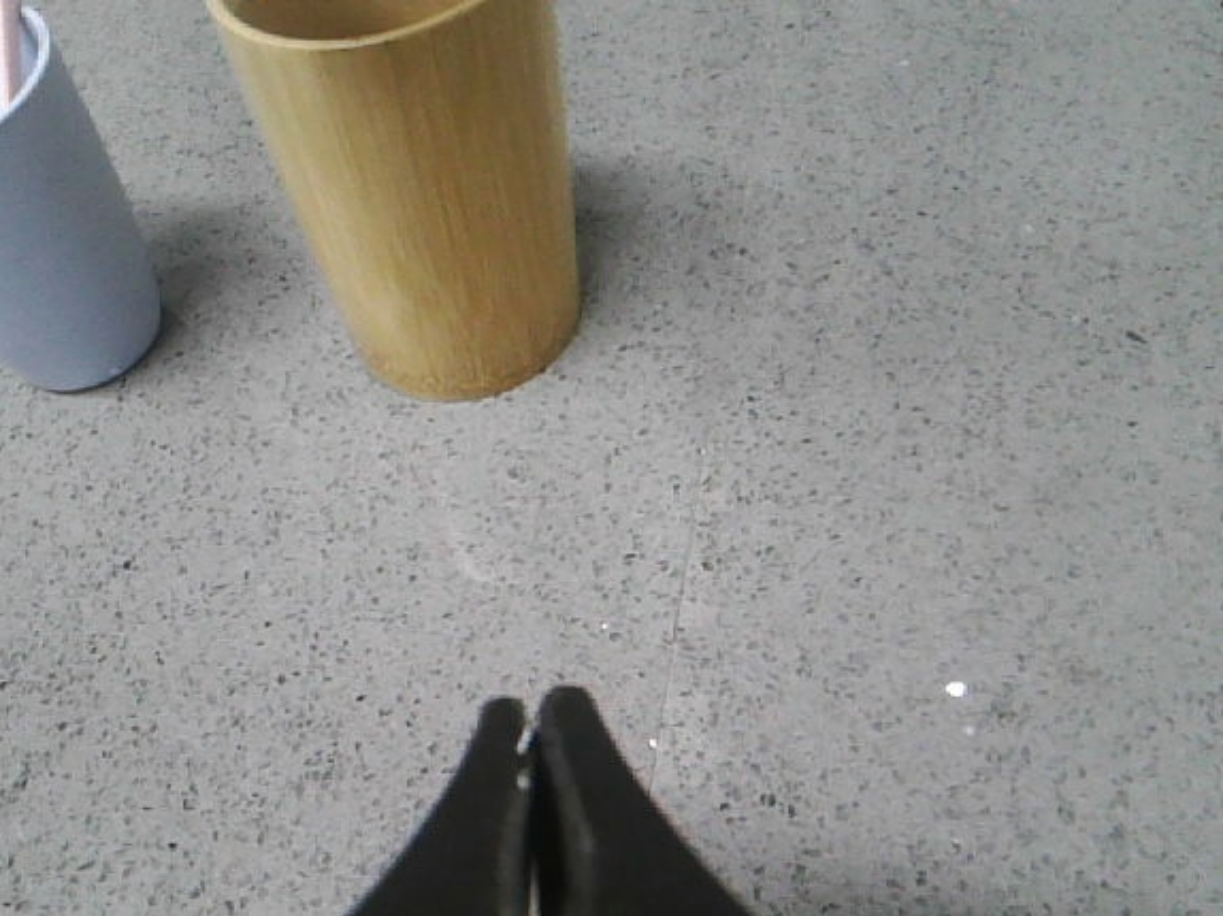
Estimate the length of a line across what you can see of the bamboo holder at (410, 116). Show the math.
True span ≈ 7.7 cm
Opposite edges: (294, 203), (570, 178)
Span in the image = √((570 − 294)² + (203 − 178)²) = 277 px
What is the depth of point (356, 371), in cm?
34.6
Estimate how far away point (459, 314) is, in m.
0.297
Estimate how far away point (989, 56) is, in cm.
39.8
